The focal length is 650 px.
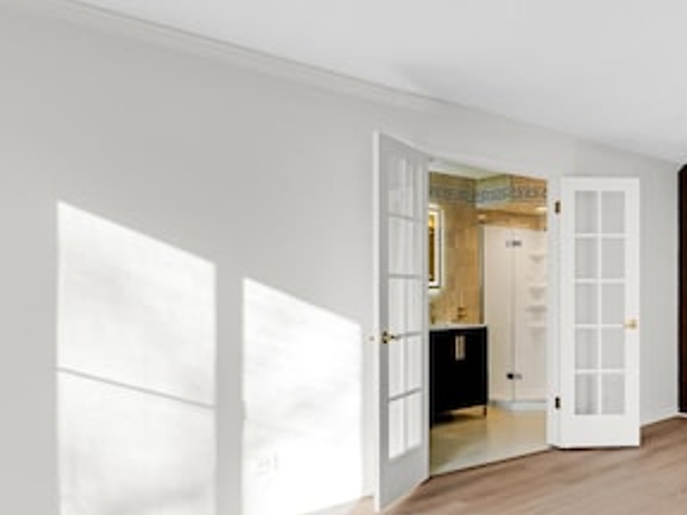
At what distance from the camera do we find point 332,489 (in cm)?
383

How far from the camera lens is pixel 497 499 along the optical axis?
3682mm

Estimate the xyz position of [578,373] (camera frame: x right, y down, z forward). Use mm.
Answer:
(1913, 938, 4932)

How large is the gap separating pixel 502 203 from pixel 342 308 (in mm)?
3625

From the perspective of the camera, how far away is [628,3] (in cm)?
273

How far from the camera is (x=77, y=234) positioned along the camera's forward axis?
10.7 feet

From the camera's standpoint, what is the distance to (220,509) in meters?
3.48

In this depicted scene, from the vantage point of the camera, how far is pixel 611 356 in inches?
195

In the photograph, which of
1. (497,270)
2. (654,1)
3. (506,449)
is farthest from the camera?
(497,270)

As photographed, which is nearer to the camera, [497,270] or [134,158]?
[134,158]

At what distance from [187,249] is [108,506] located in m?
1.25

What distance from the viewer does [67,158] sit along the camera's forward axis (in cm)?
327

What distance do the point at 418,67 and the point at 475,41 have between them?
51 cm

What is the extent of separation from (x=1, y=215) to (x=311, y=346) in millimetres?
1538

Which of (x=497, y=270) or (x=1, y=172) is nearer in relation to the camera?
(x=1, y=172)

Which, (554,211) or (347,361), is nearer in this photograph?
(347,361)

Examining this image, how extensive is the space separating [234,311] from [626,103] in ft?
9.29

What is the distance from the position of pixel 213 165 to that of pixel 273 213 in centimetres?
38

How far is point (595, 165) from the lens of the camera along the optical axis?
5.36m

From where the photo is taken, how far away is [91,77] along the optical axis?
3.36 m

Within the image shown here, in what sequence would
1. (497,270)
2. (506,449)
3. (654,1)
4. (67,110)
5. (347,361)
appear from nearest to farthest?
(654,1)
(67,110)
(347,361)
(506,449)
(497,270)

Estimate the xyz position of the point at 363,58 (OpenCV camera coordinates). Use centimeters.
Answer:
(16, -106, 370)

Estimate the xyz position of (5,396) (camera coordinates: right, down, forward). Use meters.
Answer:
(-1.32, 0.60, 3.06)
